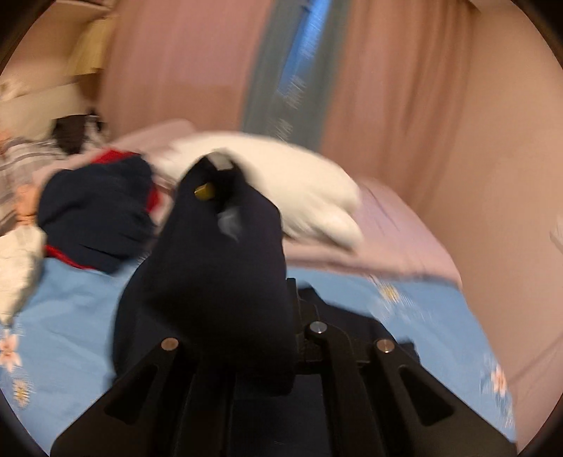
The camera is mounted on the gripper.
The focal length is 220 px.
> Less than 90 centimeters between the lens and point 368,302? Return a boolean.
True
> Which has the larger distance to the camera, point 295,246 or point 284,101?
Point 284,101
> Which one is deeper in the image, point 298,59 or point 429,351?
Point 298,59
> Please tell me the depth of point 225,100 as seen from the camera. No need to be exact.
80 centimeters
